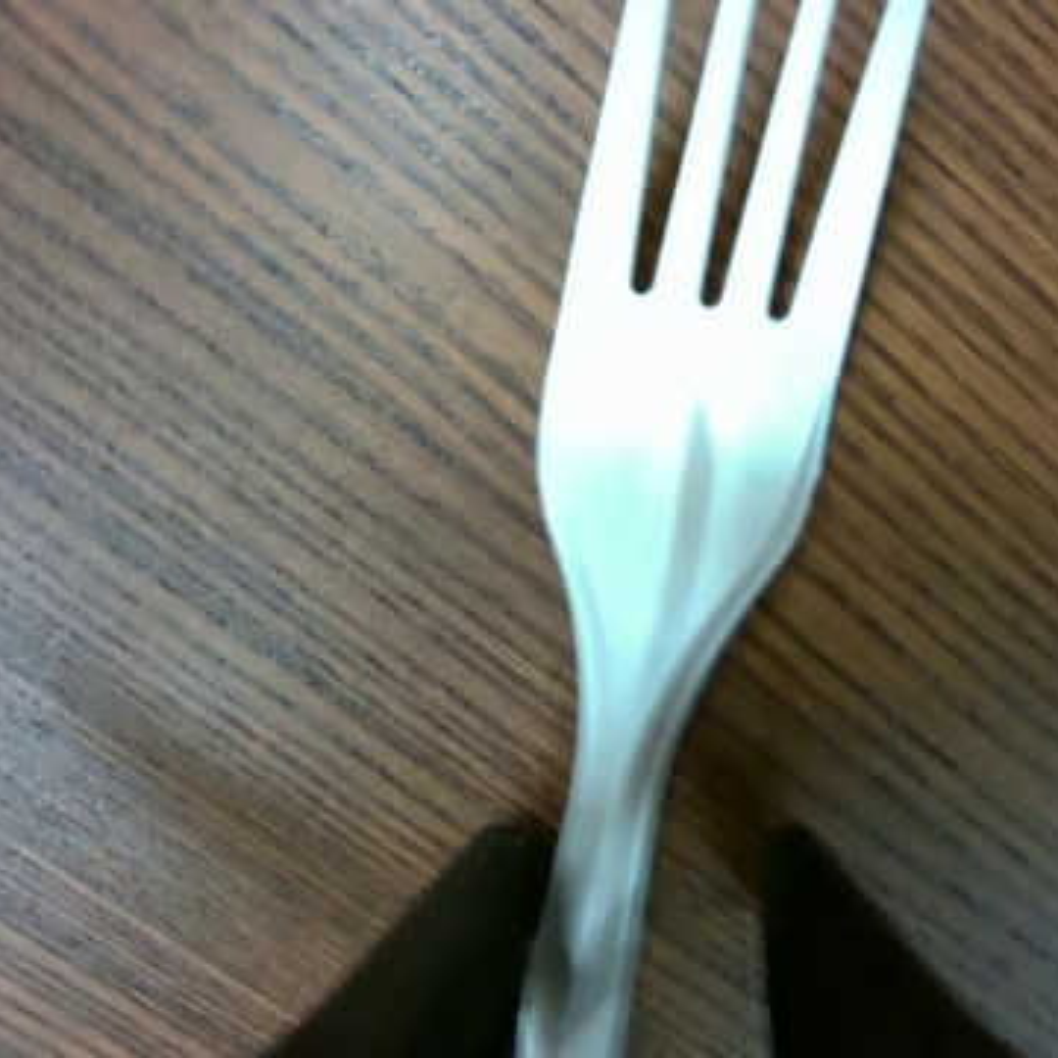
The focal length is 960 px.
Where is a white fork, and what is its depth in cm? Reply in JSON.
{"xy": [689, 395], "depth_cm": 8.8}
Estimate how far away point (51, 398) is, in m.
0.093
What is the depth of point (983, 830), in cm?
10.1
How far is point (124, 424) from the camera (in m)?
0.093
